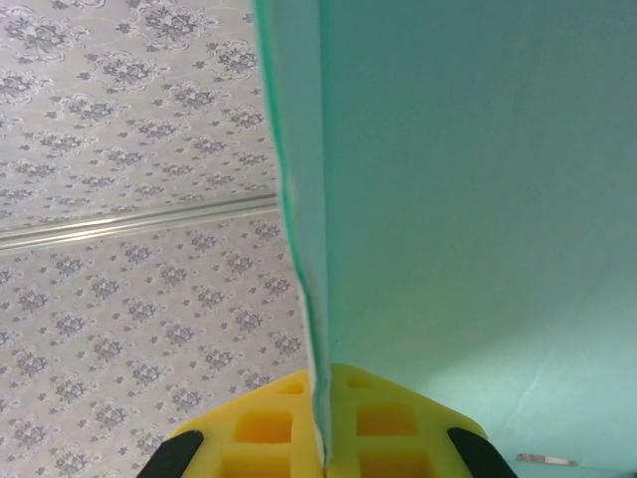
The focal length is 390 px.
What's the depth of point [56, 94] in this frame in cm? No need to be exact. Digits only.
45
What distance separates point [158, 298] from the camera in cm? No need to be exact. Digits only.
74
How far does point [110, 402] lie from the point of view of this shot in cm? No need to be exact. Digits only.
67
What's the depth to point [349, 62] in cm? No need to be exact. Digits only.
13
